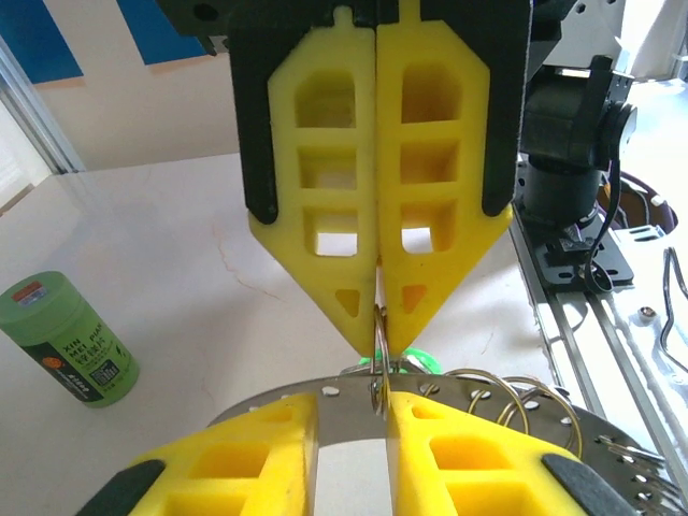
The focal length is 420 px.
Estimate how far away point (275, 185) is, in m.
0.082
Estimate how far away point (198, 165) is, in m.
0.646
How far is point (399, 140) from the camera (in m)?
0.079
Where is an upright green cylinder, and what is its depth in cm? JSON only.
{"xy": [70, 339], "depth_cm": 29.3}
